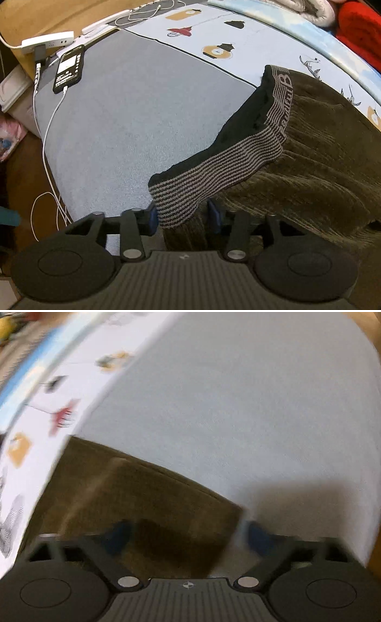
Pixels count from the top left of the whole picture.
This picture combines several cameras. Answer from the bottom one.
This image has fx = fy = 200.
> Need depth of the point at [349, 388] from the camera. Measure in cm. A rough figure will do. Spell it out.
eighteen centimetres
> Need depth of the point at [227, 561] from the camera. Measure in cm. A rough figure will do. Spell it out.
fourteen centimetres
> Need depth of the point at [273, 442] from the camera. Measure in cm. A rough figure will do. Spell it out.
seventeen centimetres
> Need depth of the point at [308, 421] from the camera. Measure in cm. A rough figure will do. Spell it out.
seventeen centimetres
> Need depth of the point at [138, 354] from the camera. Measure in cm. A rough figure will do. Spell it out.
thirty centimetres
> Need depth of the point at [295, 579] from the camera. Measure in cm. A rough figure will do. Spell it out.
five centimetres
> If I'm looking through this camera, how far away is the point at [265, 343]? Measure in cm. A rough figure will do. Spell it out.
twenty-four centimetres
